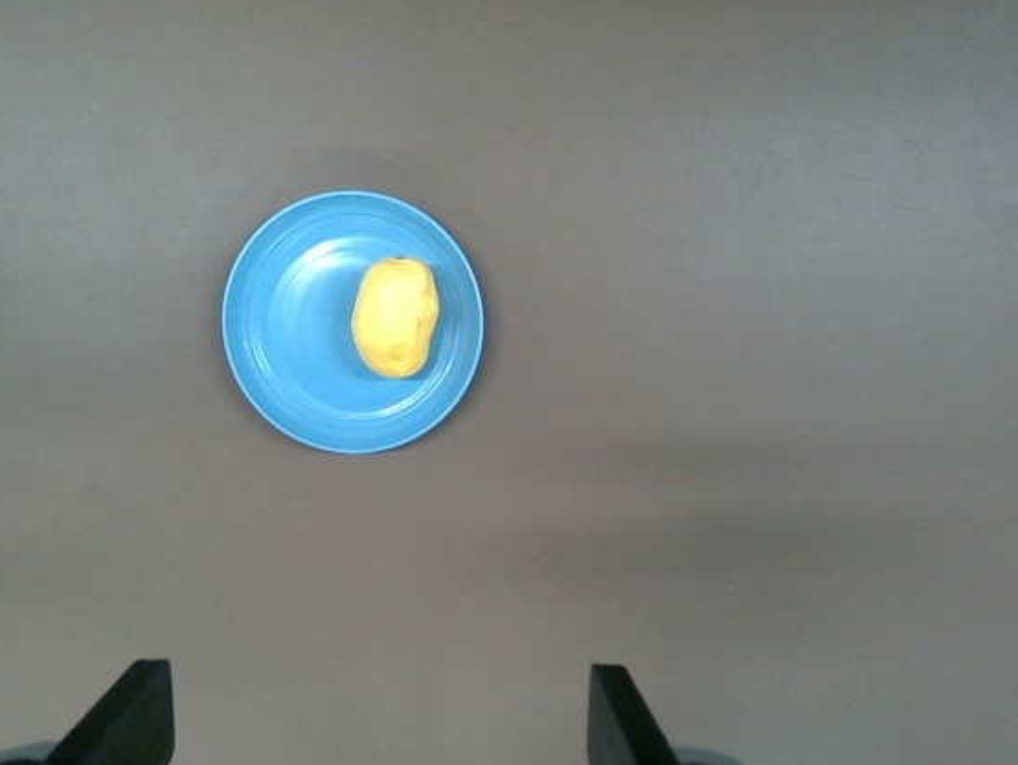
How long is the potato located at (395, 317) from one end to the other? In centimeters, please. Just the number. 8.8
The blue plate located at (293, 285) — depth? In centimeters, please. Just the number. 55.0
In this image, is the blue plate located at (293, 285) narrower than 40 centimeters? yes
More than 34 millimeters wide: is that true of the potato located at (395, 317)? yes
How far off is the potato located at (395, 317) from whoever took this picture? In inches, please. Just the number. 20.1
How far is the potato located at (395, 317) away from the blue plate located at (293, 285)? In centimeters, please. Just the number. 9.5
